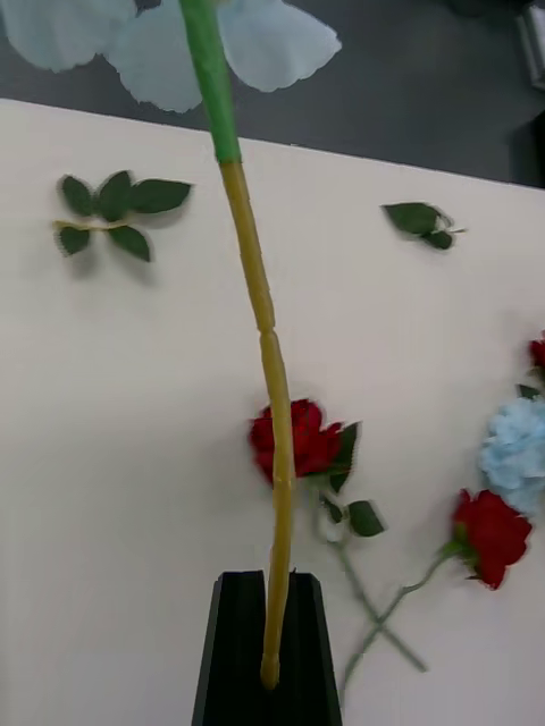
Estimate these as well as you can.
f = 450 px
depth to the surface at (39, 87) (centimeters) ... 125
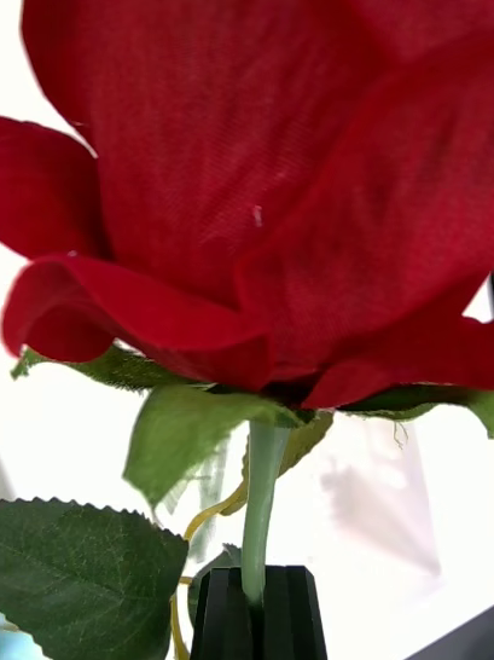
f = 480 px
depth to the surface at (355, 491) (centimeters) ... 40
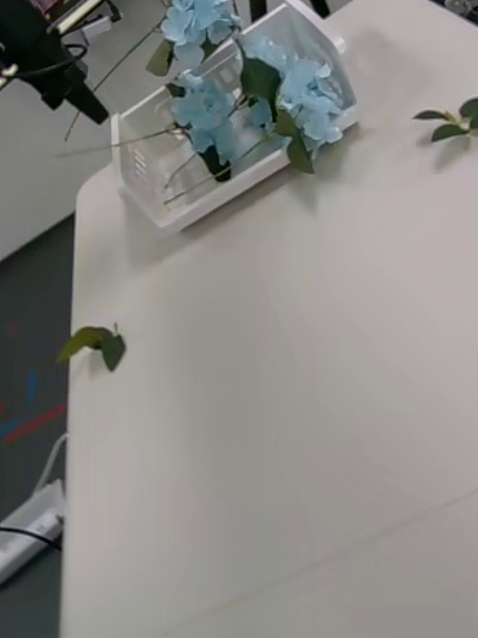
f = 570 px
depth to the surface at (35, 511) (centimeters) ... 169
